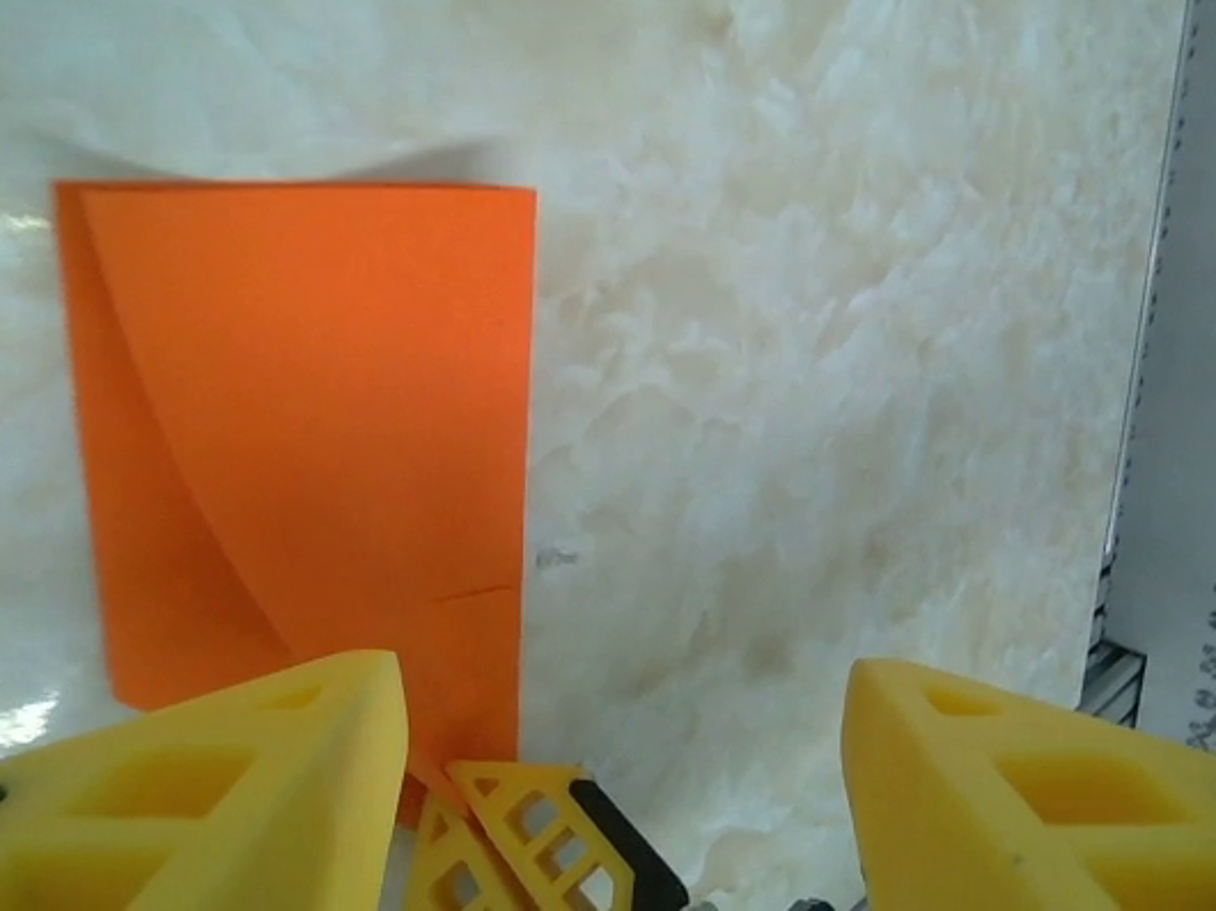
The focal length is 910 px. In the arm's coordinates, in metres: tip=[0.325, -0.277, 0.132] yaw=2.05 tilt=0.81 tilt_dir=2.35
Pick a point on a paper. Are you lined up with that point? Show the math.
Paper: pixel (313, 407)
Where the gripper would land if lowered straight down: (196, 442)
Gap right in the picture ≈ 0.024 m
Gap up in the picture ≈ 0.002 m
Picture right, in the arm's axes = (cos(yaw), sin(yaw)) = (cos(2.05), sin(2.05)) = (-0.461, 0.887)
Picture up, in the arm's axes = (-sin(yaw), cos(yaw)) = (-0.887, -0.461)
Move = gap right · picture right + gap up · picture up = 0.024 · (-0.461, 0.887) + 0.002 · (-0.887, -0.461) = (-0.013, 0.020) m
Goal = tip + move = (0.325, -0.277) + (-0.013, 0.020) = (0.312, -0.257) m
Length of the move = √((-0.013)² + 0.020²) = 0.024 m
Lined up (within 0.02 m)? 0.024 ≥ 0.02, so no
